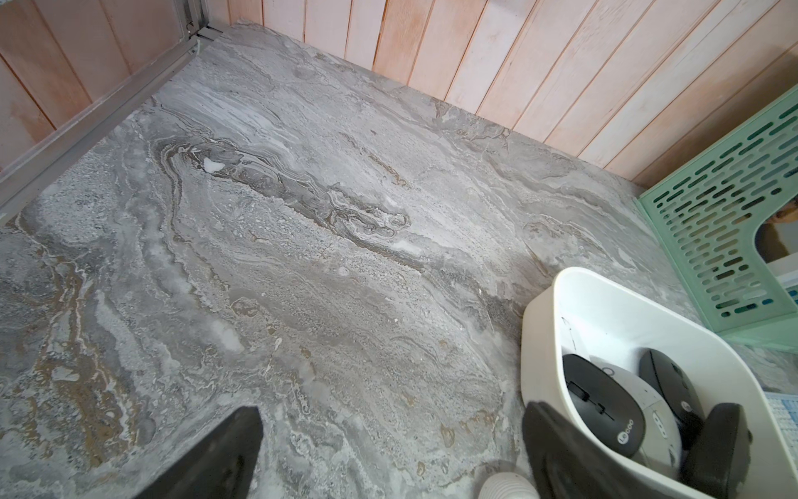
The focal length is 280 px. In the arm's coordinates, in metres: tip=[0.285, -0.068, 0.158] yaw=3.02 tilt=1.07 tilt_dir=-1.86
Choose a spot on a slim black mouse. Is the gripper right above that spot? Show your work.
Slim black mouse: at (663, 375)
Where the gripper would land: (338, 433)
Error right in the image ≈ 0.338 m
Error up in the image ≈ 0.051 m
Image right, in the arm's axes = (cos(yaw), sin(yaw)) = (cos(3.02), sin(3.02)) = (-0.993, 0.121)
Image up, in the arm's axes = (-sin(yaw), cos(yaw)) = (-0.121, -0.993)
Move = error right × image right + error up × image up = 0.338 × (-0.993, 0.121) + 0.051 × (-0.121, -0.993) = (-0.342, -0.010) m
Goal = tip + move = (0.285, -0.068) + (-0.342, -0.010) = (-0.057, -0.078) m
Distance to move = √((-0.342)² + (-0.010)²) = 0.342 m
Lined up (within 0.02 m)? 0.342 ≥ 0.02, so no
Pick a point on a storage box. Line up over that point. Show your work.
Storage box: at (621, 324)
Where the gripper would land: (338, 433)
Error right in the image ≈ 0.303 m
Error up in the image ≈ 0.099 m
Image right, in the arm's axes = (cos(yaw), sin(yaw)) = (cos(3.02), sin(3.02)) = (-0.993, 0.121)
Image up, in the arm's axes = (-sin(yaw), cos(yaw)) = (-0.121, -0.993)
Move = error right × image right + error up × image up = 0.303 × (-0.993, 0.121) + 0.099 × (-0.121, -0.993) = (-0.313, -0.062) m
Goal = tip + move = (0.285, -0.068) + (-0.313, -0.062) = (-0.028, -0.130) m
Distance to move = √((-0.313)² + (-0.062)²) = 0.319 m
Lined up before the move (within 0.02 m)? 0.319 ≥ 0.02, so no
